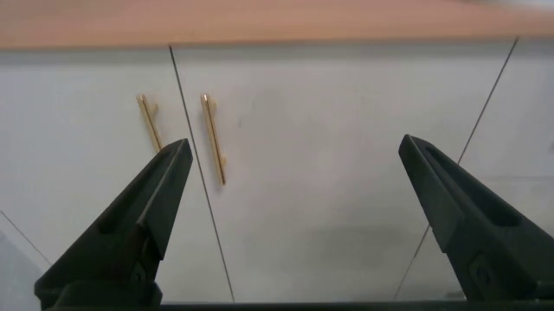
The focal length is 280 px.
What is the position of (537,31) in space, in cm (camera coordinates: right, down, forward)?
(26.9, -13.2, 28.7)

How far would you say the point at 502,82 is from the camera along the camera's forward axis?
334 millimetres

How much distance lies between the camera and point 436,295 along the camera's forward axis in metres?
0.698

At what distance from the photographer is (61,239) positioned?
0.581 metres

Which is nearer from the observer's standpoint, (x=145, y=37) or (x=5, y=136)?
(x=145, y=37)

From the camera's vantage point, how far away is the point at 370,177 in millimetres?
439

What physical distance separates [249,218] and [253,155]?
15.2 centimetres

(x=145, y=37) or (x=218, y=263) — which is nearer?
(x=145, y=37)

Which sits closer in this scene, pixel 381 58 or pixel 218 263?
pixel 381 58

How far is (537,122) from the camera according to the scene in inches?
14.59

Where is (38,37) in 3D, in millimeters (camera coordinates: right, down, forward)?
(-264, -135, 309)

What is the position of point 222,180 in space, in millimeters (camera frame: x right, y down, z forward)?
(-83, 32, 435)

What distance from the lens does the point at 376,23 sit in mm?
296

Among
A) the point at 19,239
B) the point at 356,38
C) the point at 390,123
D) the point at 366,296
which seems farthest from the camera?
the point at 366,296

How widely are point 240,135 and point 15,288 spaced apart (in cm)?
62.7

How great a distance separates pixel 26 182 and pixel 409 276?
2.567ft

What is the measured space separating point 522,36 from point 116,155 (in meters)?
0.532

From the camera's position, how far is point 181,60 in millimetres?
321

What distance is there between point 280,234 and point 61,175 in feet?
1.278

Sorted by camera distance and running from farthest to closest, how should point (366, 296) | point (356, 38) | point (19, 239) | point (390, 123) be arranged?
point (366, 296), point (19, 239), point (390, 123), point (356, 38)

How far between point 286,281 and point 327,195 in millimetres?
315

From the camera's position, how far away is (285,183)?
0.452m

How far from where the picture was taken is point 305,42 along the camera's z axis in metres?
0.304
